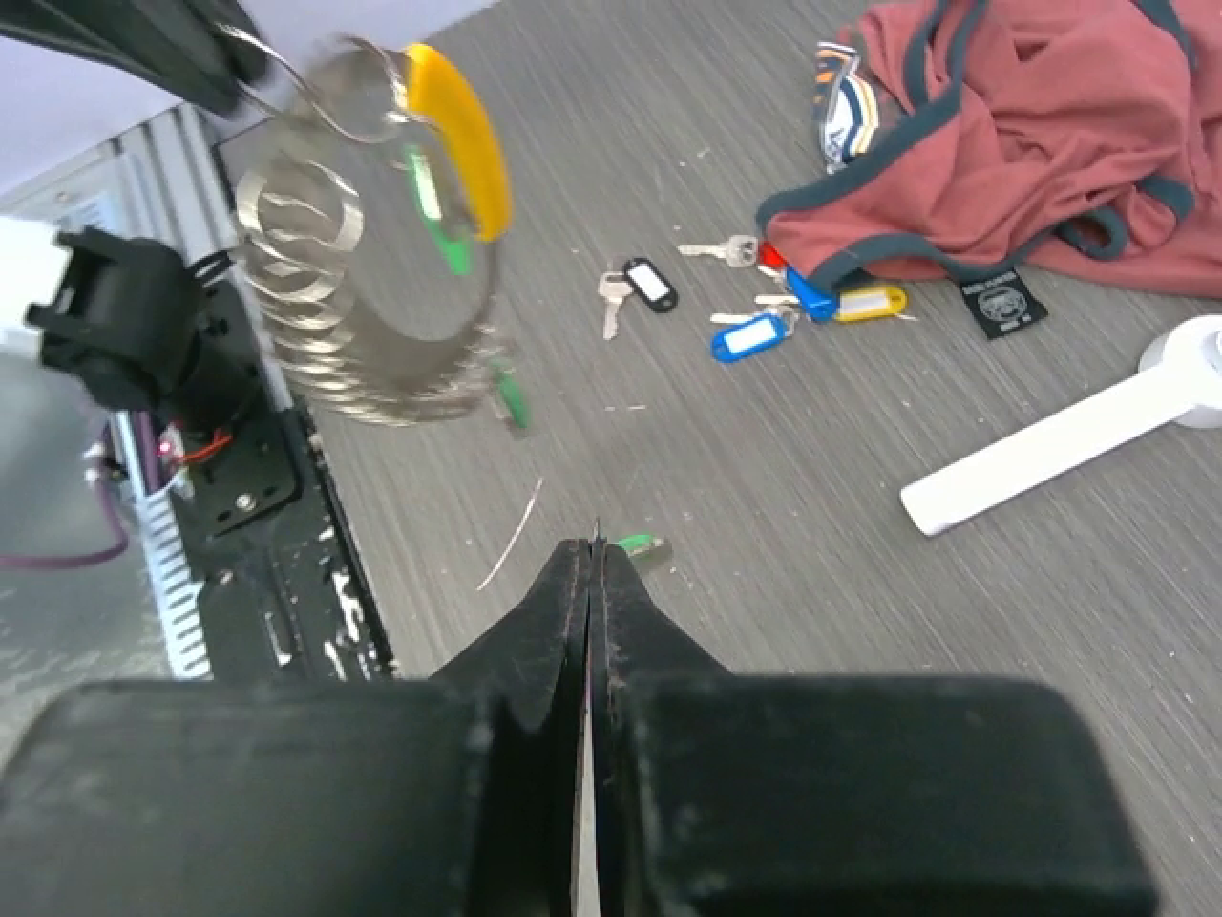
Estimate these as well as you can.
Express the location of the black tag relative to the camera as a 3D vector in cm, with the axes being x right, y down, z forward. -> (24.6, -9.8, 45.5)
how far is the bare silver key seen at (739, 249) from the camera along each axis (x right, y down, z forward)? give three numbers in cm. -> (9.4, -14.6, 50.4)
